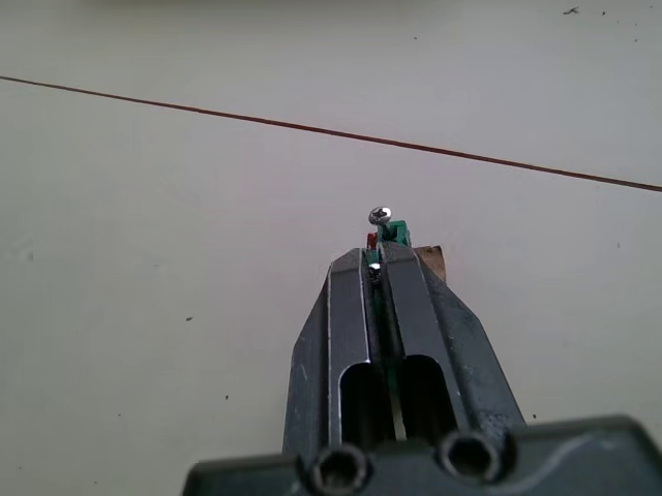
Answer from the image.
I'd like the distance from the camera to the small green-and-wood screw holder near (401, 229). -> It's roughly 10.9 centimetres from the lens.
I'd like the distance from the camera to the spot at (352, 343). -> It's roughly 6.6 centimetres from the lens.
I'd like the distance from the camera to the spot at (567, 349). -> It's roughly 9.6 centimetres from the lens.
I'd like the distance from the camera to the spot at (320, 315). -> It's roughly 7.4 centimetres from the lens.
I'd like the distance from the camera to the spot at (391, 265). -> It's roughly 8.1 centimetres from the lens.
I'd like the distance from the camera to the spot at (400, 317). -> It's roughly 6.8 centimetres from the lens.
